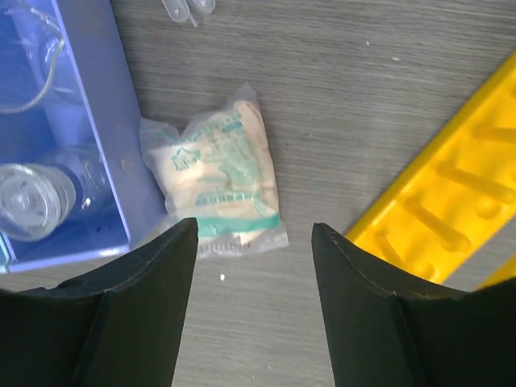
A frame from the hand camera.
Question: My fingers vs the yellow rack at 452,197: how far apart, left to right?
Answer: 5.3 inches to the right

Question: Determine the axial distance between the fingertips and the yellow rack at 452,197.
Answer: about 2.1 inches

